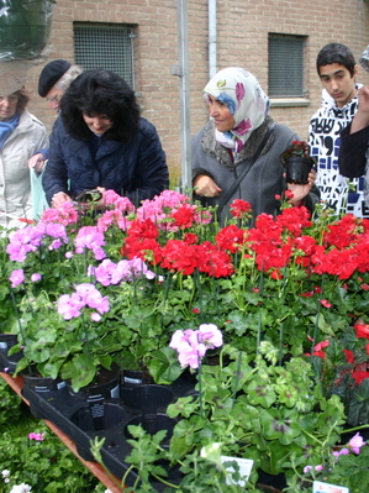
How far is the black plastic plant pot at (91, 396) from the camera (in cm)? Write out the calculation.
Endpoints: (74, 397), (119, 373)
Physical size: about 12.8 cm
Size in pixels = sqrt((119 - 74)^2 + (397 - 373)^2) = 51 px
Focal length: about 590 px
Depth = focal length * physical size / size in pixels = 590 * 12.8 / 51 = 148.1 cm
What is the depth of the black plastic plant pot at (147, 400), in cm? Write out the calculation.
Endpoints: (120, 397), (175, 397)
Physical size: about 13.5 cm
Size in pixels = 175 - 120 = 55 px
Depth = focal length * physical size / size in pixels = 590 * 13.5 / 55 = 144.8 cm
